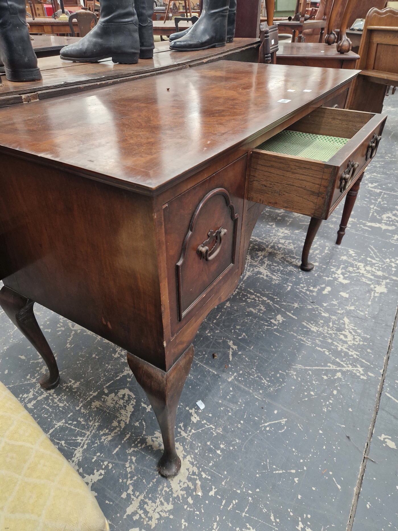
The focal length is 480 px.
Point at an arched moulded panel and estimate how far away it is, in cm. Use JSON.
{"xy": [206, 248], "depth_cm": 109.6}
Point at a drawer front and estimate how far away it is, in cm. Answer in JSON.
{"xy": [203, 240], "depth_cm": 110.6}
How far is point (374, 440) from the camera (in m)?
1.428
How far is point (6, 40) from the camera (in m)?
1.278
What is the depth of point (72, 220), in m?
1.027
